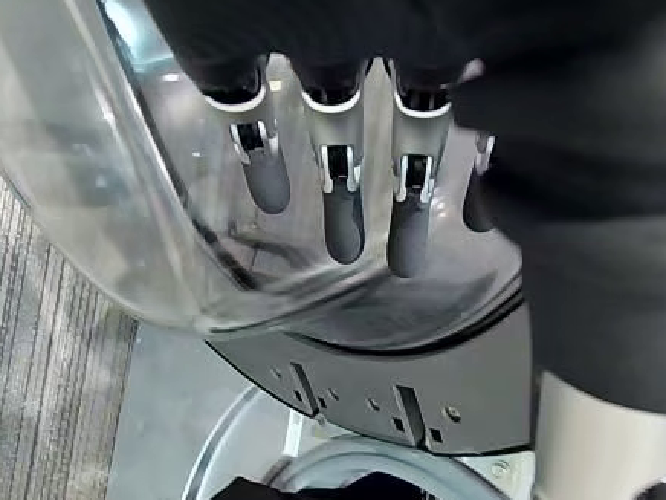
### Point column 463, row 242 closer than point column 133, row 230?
Yes

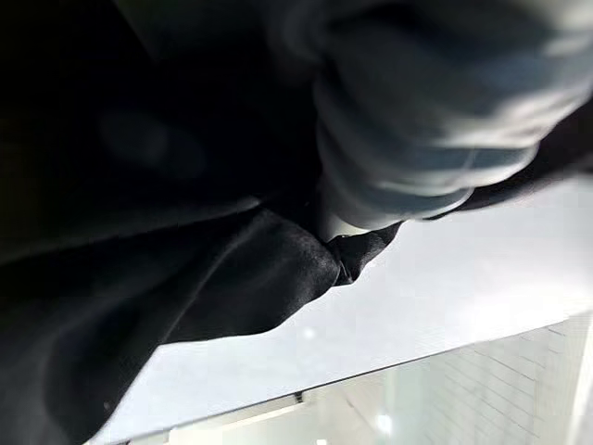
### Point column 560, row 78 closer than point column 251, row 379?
Yes

